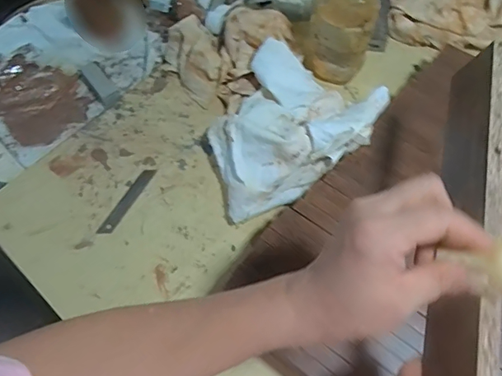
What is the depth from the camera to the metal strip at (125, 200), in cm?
59.2
